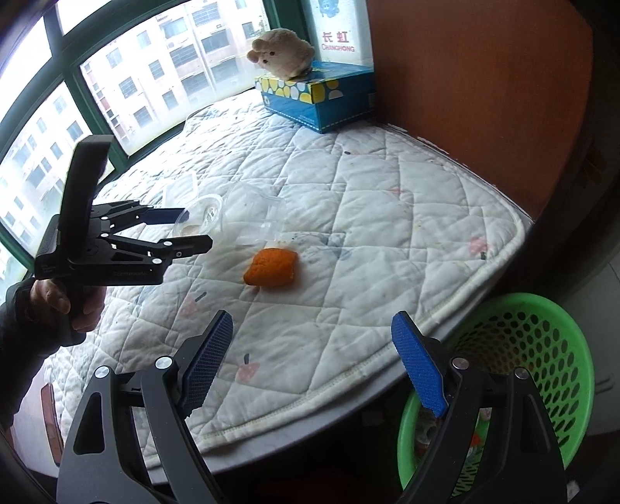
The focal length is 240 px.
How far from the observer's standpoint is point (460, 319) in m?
0.16

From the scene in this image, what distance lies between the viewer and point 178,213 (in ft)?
0.80

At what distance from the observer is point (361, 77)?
300mm

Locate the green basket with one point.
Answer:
(543, 349)

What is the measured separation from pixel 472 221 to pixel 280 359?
0.726 ft

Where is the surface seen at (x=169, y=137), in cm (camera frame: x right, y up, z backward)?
(-42.0, 33.2, -55.3)

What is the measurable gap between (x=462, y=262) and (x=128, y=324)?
14.33 inches

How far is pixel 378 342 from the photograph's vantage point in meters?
0.16

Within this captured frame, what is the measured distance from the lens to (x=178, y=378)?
6.5cm

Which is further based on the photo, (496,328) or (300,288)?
(496,328)

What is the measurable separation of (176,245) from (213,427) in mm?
156

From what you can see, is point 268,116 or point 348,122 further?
point 268,116

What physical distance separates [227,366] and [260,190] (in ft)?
0.70

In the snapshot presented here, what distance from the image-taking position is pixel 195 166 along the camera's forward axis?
385mm

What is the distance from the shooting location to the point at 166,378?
62mm

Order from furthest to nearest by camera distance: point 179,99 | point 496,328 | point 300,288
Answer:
point 179,99 → point 496,328 → point 300,288

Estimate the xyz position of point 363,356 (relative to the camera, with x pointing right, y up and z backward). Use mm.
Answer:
(37, -77, -160)

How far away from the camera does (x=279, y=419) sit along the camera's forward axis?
144 millimetres
